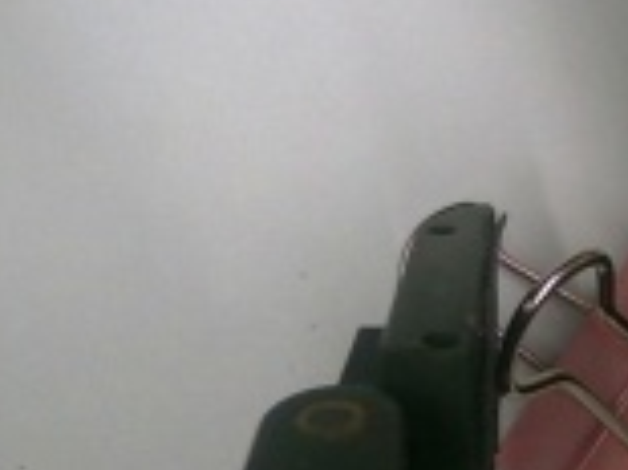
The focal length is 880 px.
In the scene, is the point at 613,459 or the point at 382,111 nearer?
the point at 613,459

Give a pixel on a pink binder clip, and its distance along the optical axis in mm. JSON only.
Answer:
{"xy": [597, 463], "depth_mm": 114}

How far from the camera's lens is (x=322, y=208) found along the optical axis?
0.447ft

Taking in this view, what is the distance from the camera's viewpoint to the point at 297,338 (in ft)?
0.445

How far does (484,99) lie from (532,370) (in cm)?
4.2

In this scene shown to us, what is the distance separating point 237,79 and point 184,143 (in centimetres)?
1.2

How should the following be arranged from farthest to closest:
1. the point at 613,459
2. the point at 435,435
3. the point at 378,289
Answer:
the point at 378,289, the point at 613,459, the point at 435,435

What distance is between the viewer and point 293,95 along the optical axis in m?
0.138

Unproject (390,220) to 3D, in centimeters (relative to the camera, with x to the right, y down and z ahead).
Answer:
(1.2, -0.2, 13.5)

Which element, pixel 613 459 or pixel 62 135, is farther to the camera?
pixel 62 135

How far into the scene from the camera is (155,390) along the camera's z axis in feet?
0.451

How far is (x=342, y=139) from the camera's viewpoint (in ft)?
0.447

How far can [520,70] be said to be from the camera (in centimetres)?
13.2

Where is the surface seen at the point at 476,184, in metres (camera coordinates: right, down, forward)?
(0.025, -0.008, 0.133)

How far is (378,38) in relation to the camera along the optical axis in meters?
0.136

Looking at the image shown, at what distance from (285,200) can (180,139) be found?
1.8cm

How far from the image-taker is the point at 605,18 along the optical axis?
0.130 metres
